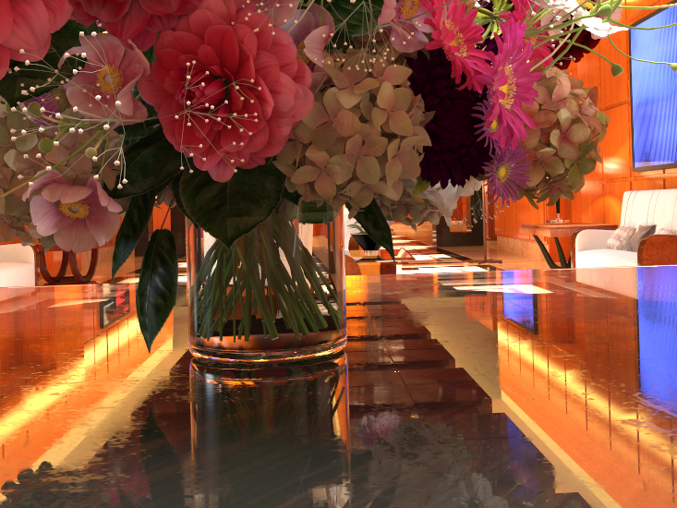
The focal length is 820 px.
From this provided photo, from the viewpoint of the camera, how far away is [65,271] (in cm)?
1028

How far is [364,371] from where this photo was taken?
0.65 m

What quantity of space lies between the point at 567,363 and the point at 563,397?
4.6 inches

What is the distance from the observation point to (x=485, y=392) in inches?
22.2

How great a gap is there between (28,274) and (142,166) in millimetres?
8317

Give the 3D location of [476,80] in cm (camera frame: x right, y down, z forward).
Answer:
(10, -12, 56)

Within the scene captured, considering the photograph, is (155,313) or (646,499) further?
(155,313)

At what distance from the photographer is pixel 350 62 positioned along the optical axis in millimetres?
540

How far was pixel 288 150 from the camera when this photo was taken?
55 centimetres

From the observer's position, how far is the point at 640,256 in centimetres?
619

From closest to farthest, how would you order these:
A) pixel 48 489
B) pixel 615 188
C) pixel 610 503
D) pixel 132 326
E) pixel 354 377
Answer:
pixel 610 503
pixel 48 489
pixel 354 377
pixel 132 326
pixel 615 188

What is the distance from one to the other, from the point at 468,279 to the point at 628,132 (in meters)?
7.48

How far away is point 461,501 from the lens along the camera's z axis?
36cm

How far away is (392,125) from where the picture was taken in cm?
54

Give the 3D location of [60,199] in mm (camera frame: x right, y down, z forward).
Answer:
(-176, -35, 523)

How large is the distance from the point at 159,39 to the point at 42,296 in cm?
90

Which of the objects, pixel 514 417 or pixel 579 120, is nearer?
pixel 514 417

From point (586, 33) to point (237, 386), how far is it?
0.44 metres

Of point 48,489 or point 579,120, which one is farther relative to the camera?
point 579,120

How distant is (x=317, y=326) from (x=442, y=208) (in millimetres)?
149

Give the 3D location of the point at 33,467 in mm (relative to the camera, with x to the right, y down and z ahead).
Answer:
(-156, 109, 433)

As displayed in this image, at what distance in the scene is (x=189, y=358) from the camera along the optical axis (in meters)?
0.73

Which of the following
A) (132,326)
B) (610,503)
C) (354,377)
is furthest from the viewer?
(132,326)
